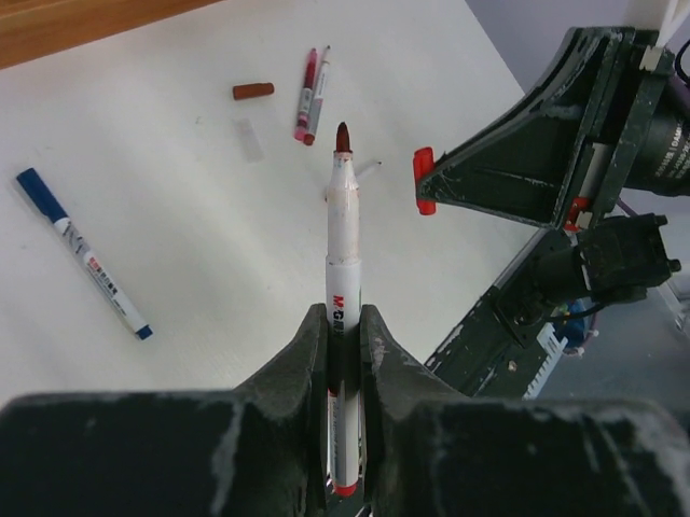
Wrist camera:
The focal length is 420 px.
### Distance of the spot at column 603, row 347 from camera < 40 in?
Yep

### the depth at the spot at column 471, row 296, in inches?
About 18.7 in.

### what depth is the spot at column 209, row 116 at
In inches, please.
14.6 in or so.

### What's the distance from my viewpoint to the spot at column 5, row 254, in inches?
Approximately 10.6 in.

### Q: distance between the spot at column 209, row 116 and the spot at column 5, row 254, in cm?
approx 18.7 cm

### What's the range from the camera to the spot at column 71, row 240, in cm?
It's roughly 28.3 cm from the lens.

